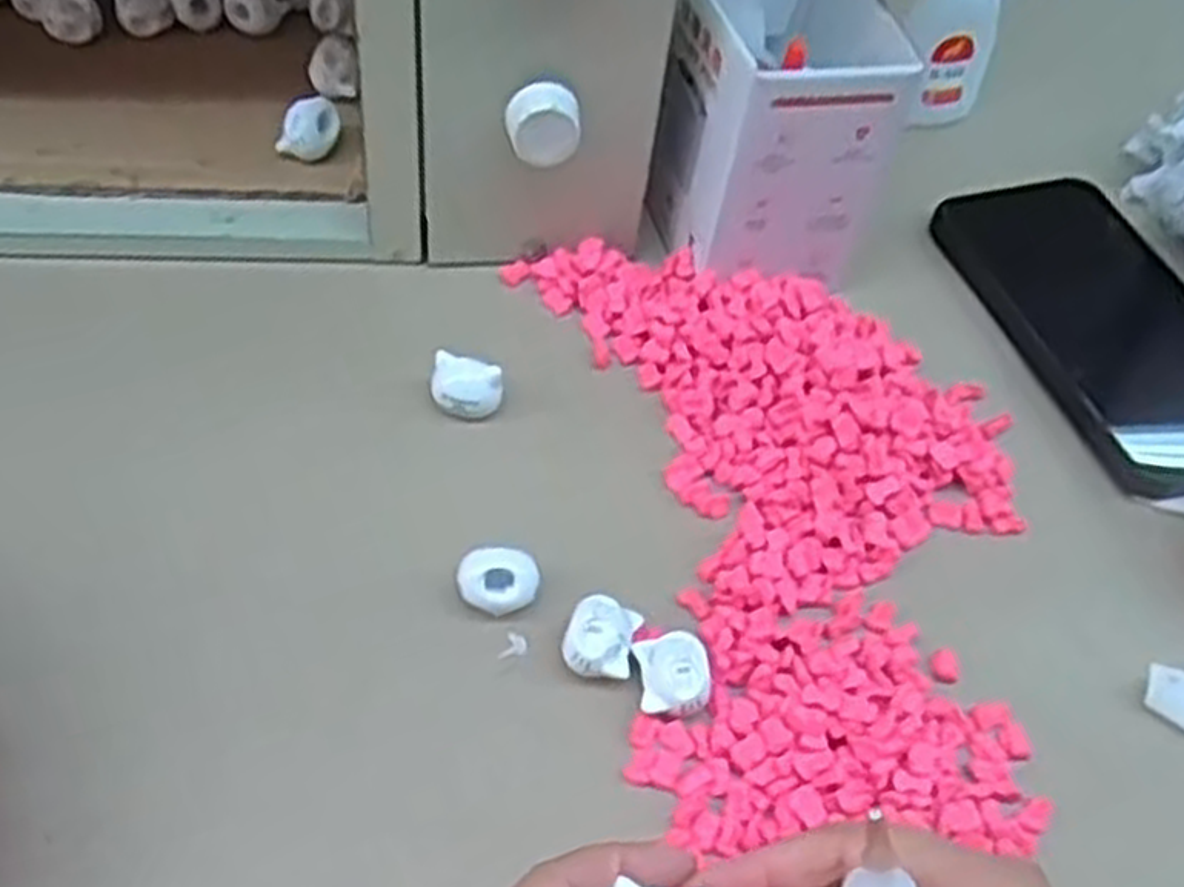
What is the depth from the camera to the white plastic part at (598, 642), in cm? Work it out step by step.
Edge pixels: (612, 597), (590, 679)
Actual span across the view ~ 2.7 cm
Span in the image = sqrt((612 - 590)**2 + (679 - 597)**2) = 85 px
Focal length ~ 1150 px
Distance = focal length * actual span / span in the image = 1150 * 2.7 / 85 = 36.5 cm
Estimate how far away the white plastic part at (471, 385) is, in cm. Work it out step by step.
Edge pixels: (429, 385), (504, 385)
Actual span across the view ~ 2.7 cm
Span in the image = 504 - 429 = 75 px
Distance = focal length * actual span / span in the image = 1150 * 2.7 / 75 = 41.4 cm
